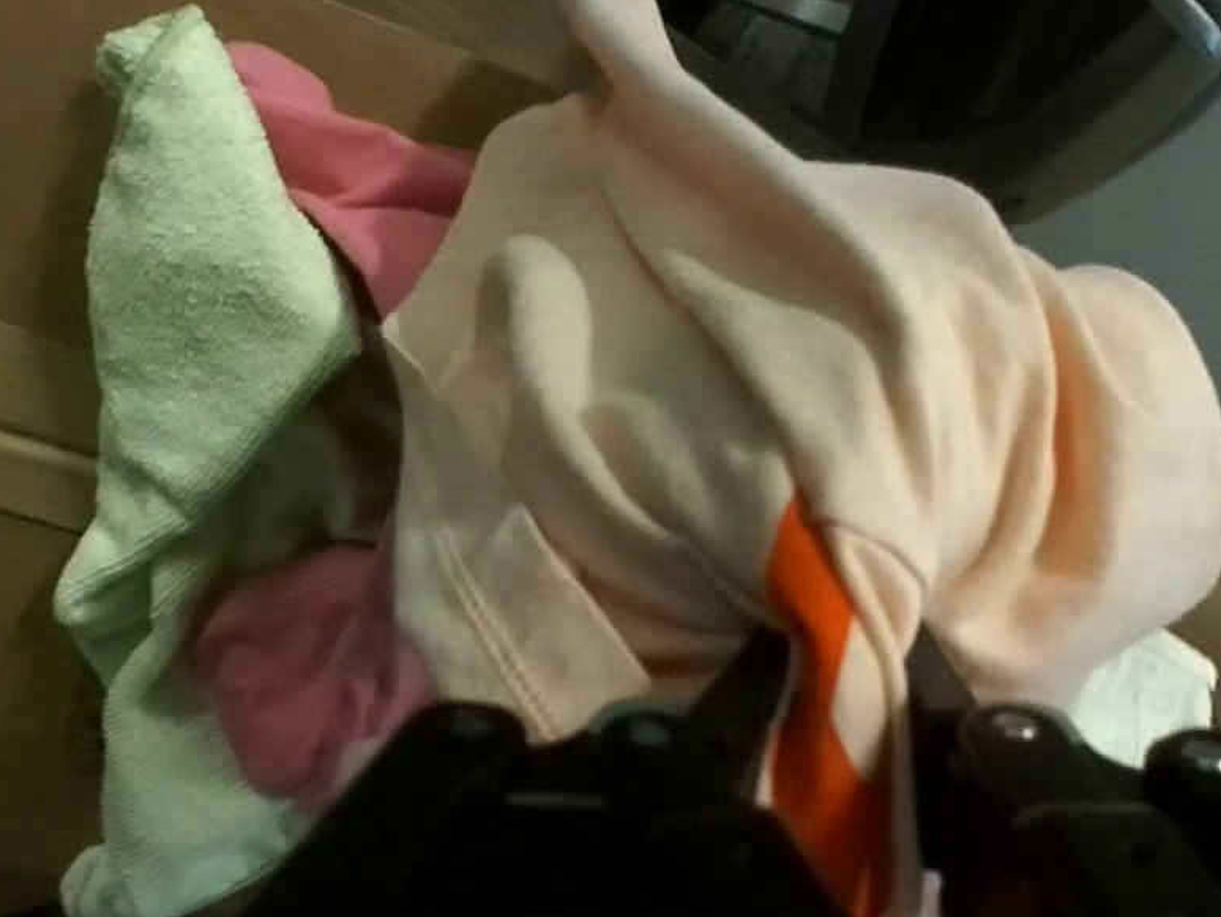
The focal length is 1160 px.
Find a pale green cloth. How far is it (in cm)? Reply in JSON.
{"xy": [224, 319], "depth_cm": 35.3}
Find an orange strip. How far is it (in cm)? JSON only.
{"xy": [835, 804], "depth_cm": 10.5}
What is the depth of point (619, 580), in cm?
17.0
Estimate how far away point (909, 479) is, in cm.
15.6
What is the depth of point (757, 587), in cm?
15.3
